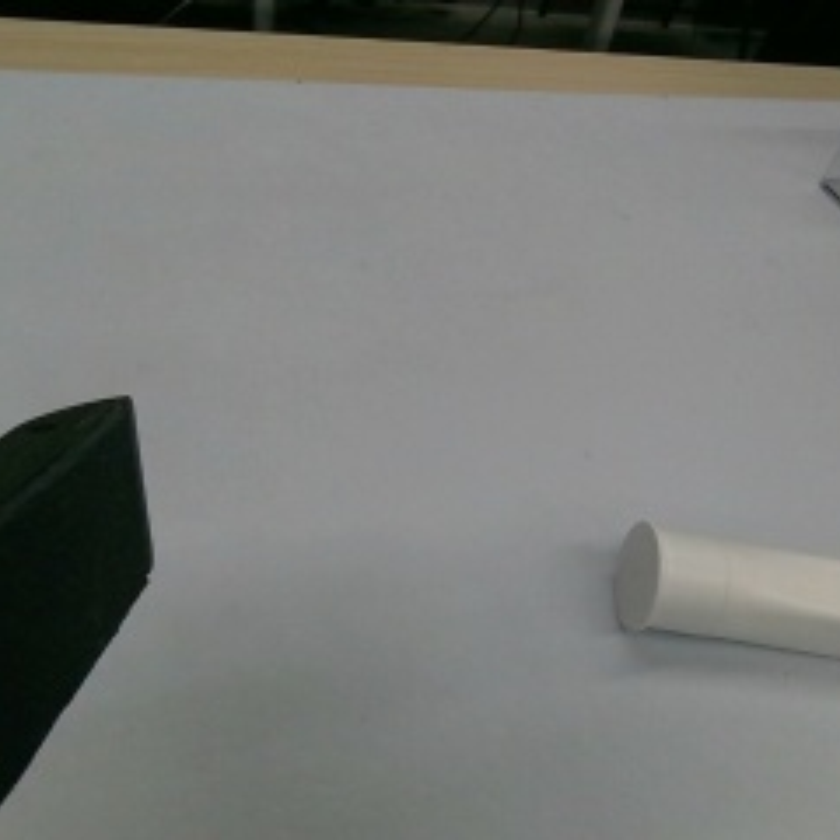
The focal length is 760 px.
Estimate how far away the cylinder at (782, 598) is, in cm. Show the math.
Real size ~ 2.5 cm
Edges: (776, 648), (789, 551)
Size in the image = sqrt((789 - 776)**2 + (648 - 551)**2) = 98 px
Depth = focal length * real size / size in the image = 760 * 2.5 / 98 = 19.4 cm
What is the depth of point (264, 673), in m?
0.17
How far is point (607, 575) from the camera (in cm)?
20.8
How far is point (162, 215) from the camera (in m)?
0.27
